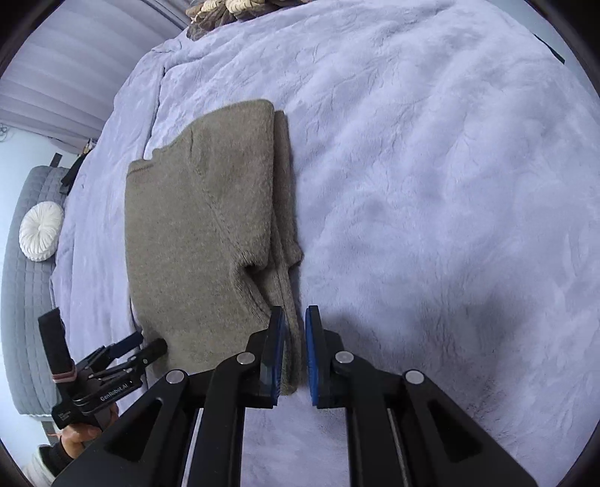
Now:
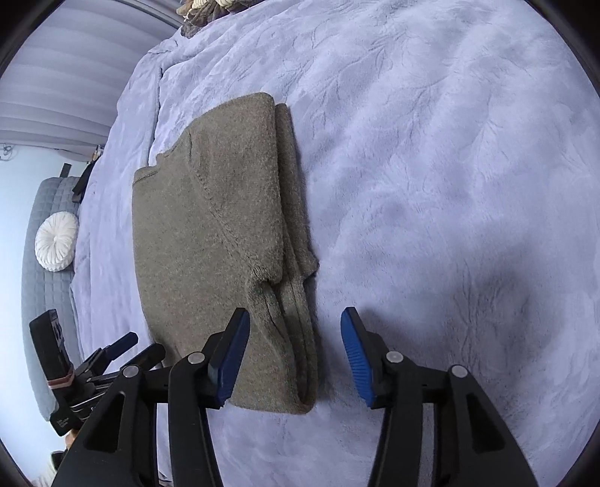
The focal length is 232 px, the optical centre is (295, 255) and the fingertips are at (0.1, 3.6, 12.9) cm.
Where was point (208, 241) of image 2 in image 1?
[202, 230]
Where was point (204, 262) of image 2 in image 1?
[196, 250]
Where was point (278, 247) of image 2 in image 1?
[265, 235]
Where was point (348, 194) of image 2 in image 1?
[334, 193]
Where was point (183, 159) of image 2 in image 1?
[182, 155]
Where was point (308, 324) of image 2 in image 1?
[292, 309]
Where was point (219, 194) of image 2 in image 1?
[217, 188]
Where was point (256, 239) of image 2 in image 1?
[246, 227]
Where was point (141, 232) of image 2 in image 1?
[134, 222]
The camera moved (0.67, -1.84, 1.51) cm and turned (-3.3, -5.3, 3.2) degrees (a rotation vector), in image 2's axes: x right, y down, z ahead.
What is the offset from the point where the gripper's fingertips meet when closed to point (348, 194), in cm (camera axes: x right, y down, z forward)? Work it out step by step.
In image 1: (334, 193)
Lens distortion: small
With the camera's turn undone = (334, 193) rotated by (3.3, 5.3, -3.2) degrees = (353, 174)
Parallax in y = 174 - 194 = -20 px
Pixels from centre = 174 - 255 = -81 px
Depth = (focal length * move down - pixels from centre * move ahead) / parallax = (232 * (-1.84) - (-81) * 1.51) / (-20) = (-426.88 - (-122.31)) / (-20) = -304.57 / (-20) = 15.2 cm
Right of the camera ≈ 3.7 cm
Down from the camera ≈ -4.2 cm
From the fingertips = (right, down, depth) - fingertips = (3.7, -4.2, 15.2) - (0.1, 3.6, 12.9) = (3.6, -7.8, 2.3) cm
Would closing now pinch that exact spot? no
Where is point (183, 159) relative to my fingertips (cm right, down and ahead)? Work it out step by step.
In image 1: (182, 155)
Lens distortion: too large to triangulate
Depth ≈ 21.1 cm
Right of the camera ≈ -11.9 cm
Down from the camera ≈ -10.3 cm
From the fingertips = (right, down, depth) - fingertips = (-11.9, -10.3, 21.1) - (0.1, 3.6, 12.9) = (-12.0, -13.9, 8.2) cm
Would closing now pinch that exact spot? no
